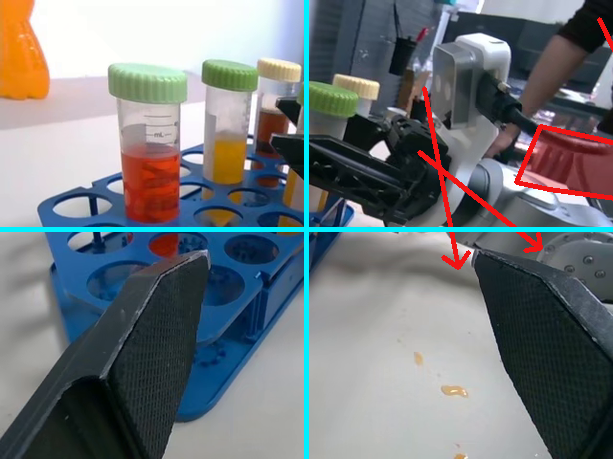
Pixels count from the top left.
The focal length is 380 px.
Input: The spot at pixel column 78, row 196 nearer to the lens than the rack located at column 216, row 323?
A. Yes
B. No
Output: B. No
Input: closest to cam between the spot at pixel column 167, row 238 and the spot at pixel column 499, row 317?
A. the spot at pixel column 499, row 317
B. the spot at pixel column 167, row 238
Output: A. the spot at pixel column 499, row 317
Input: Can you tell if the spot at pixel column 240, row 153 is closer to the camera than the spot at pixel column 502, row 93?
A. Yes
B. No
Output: B. No
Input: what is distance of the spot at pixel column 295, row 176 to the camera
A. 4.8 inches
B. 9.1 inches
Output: B. 9.1 inches
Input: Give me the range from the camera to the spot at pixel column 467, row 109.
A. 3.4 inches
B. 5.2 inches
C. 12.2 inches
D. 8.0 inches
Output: D. 8.0 inches
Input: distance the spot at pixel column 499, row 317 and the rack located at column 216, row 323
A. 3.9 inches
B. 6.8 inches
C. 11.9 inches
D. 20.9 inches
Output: A. 3.9 inches
